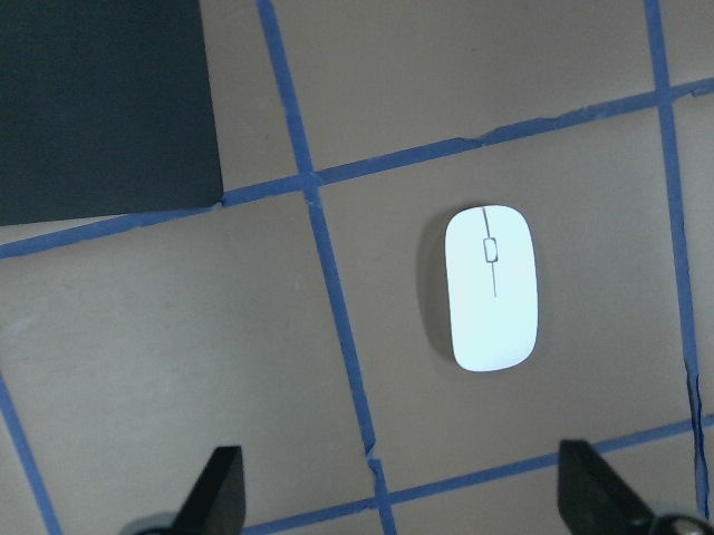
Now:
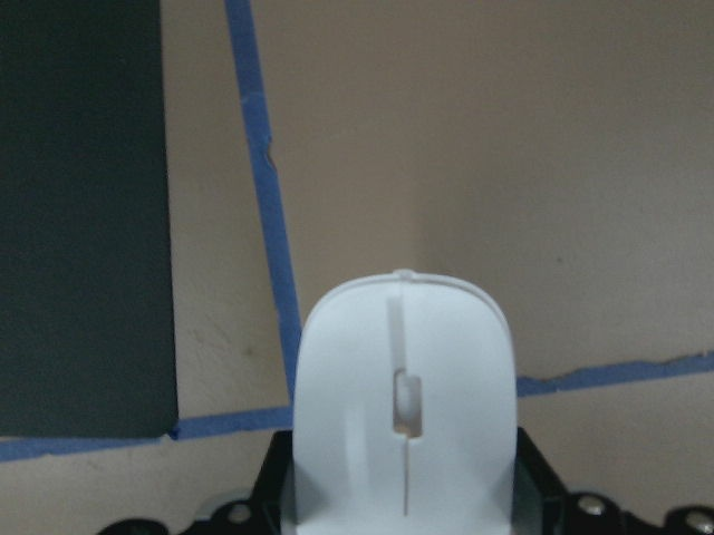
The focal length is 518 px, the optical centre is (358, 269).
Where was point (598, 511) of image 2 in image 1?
on the gripper
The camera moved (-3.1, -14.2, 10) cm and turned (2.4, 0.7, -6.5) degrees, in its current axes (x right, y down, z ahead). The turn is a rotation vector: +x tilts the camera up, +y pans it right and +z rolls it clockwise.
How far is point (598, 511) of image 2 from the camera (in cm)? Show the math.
Match in image 1: it moves with the camera, so can't triangulate
Depth ≈ 10.6 cm
